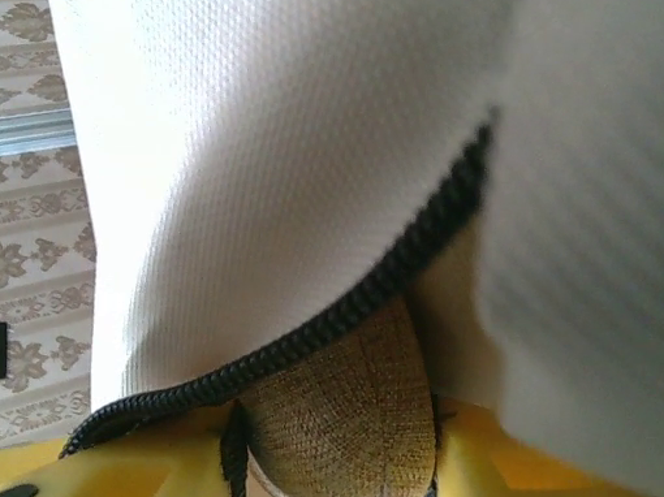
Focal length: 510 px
Determine the lateral and vertical displacement of the end effector required to align it with the pencil case at x=343, y=419 in the gripper's frame. (in centimeters)
0.1 to the right; 1.3 up

